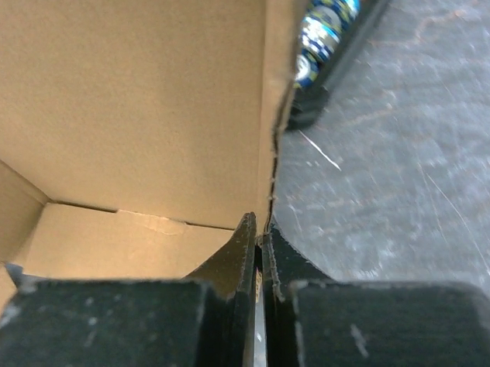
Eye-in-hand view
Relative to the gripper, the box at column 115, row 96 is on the left.
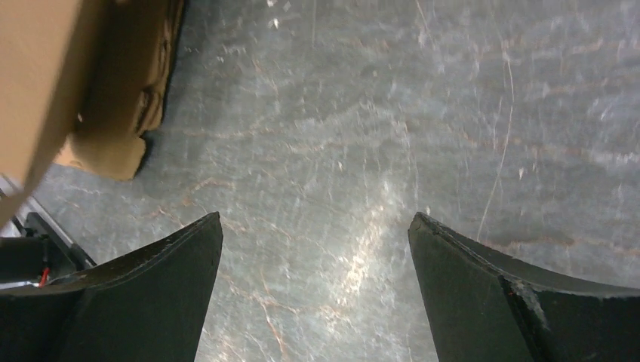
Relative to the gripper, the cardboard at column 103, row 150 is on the left.
